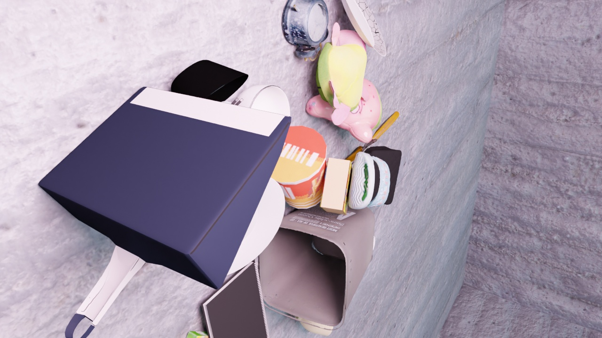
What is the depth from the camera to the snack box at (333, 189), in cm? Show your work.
Edge pixels: (340, 159), (332, 213)
True size across the view ≈ 10.2 cm
Apparent size = sqrt((340 - 332)^2 + (213 - 159)^2) = 55 px
Focal length ≈ 430 px
Depth = focal length * true size / apparent size = 430 * 10.2 / 55 = 79.7 cm
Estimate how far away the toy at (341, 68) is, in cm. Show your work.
Edge pixels: (350, 30), (335, 125)
True size across the view ≈ 18.8 cm
Apparent size = sqrt((350 - 335)^2 + (125 - 30)^2) = 96 px
Depth = focal length * true size / apparent size = 430 * 18.8 / 96 = 84.2 cm
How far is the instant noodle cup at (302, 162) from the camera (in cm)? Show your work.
Edge pixels: (308, 127), (292, 207)
True size across the view ≈ 15.4 cm
Apparent size = sqrt((308 - 292)^2 + (207 - 127)^2) = 82 px
Depth = focal length * true size / apparent size = 430 * 15.4 / 82 = 80.8 cm
